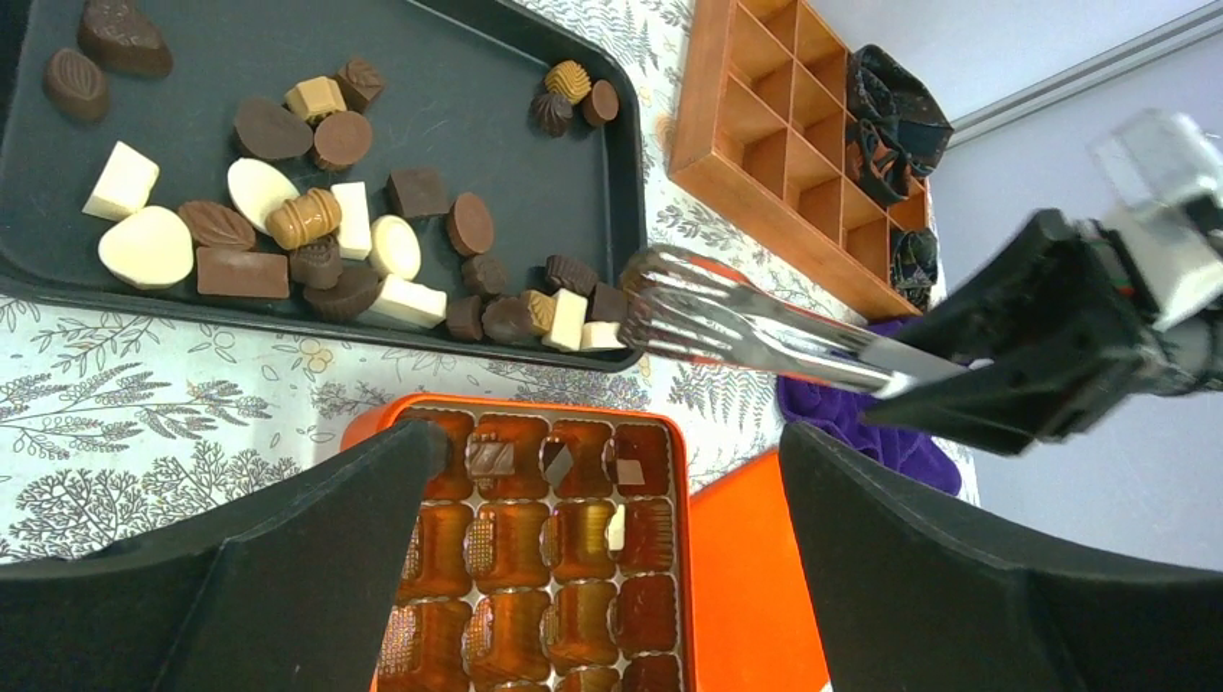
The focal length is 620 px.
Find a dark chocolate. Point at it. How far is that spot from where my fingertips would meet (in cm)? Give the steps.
Where the fingertips would meet: pixel (605, 431), depth ≈ 14.9 cm
Dark chocolate: pixel (74, 85), depth ≈ 25.5 cm
Ahead = object depth − fingertip depth = 25.5 − 14.9 = 10.6 cm
Right of the fingertips ≈ -22.2 cm
Down from the fingertips ≈ -13.0 cm
Distance = √(ahead² + right² + down²) = √(10.6² + (-22.2)² + (-13.0)²) = 27.8 cm
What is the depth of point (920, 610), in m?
0.083
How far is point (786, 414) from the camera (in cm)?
53.2
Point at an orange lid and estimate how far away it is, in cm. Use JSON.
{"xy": [757, 635], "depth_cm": 45.4}
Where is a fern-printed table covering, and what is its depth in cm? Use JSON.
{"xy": [163, 411], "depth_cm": 26.2}
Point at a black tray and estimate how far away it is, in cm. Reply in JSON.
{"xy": [460, 54], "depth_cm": 39.7}
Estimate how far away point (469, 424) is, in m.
0.302
